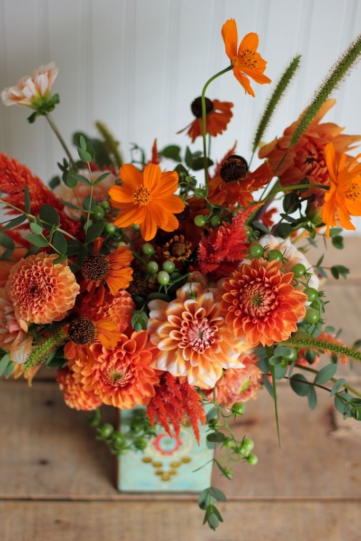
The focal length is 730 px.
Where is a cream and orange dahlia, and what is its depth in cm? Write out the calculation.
Pixel: (194, 336)
Edge pixels: (174, 300), (216, 380)
Size in the image = √((216 − 174)² + (380 − 300)²) = 90 px
Physical size ≈ 8.1 cm
Depth = focal length × physical size / size in the image = 730 × 8.1 / 90 = 65.7 cm
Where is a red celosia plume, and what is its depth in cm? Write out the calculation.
Pixel: (224, 246)
Edge pixels: (204, 273), (254, 205)
Size in the image = √((254 − 204)² + (273 − 205)²) = 84 px
Physical size ≈ 7.5 cm
Depth = focal length × physical size / size in the image = 730 × 7.5 / 84 = 65.2 cm
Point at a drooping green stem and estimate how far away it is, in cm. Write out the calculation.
Pixel: (204, 120)
Edge pixels: (207, 195), (216, 73)
Size in the image = √((216 − 207)² + (195 − 73)²) = 122 px
Physical size ≈ 10.8 cm
Depth = focal length × physical size / size in the image = 730 × 10.8 / 122 = 64.6 cm
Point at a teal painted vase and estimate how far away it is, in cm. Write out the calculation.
Pixel: (166, 463)
Edge pixels: (118, 465), (211, 460)
Size in the image = √((211 − 118)² + (465 − 460)²) = 93 px
Physical size ≈ 10.3 cm
Depth = focal length × physical size / size in the image = 730 × 10.3 / 93 = 80.8 cm
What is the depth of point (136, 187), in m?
0.636
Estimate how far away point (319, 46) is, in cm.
100.7
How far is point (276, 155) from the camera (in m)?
0.712
